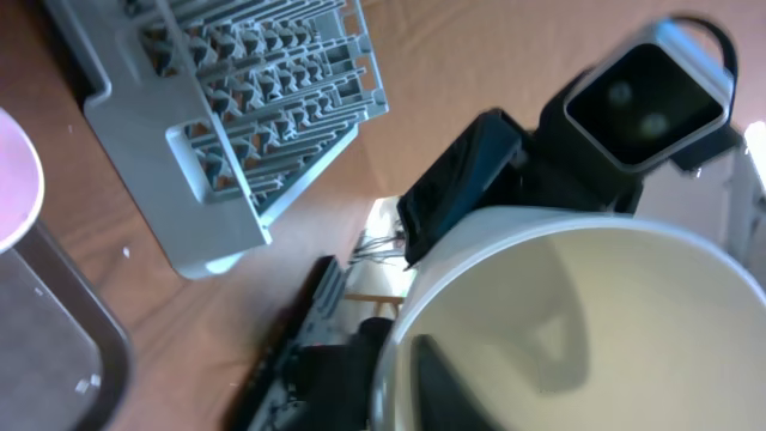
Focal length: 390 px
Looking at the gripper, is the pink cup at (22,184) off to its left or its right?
left
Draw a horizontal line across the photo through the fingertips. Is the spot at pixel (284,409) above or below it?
below
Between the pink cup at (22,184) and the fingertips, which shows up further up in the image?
the pink cup at (22,184)
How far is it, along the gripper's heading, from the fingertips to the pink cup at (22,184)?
around 9.0cm
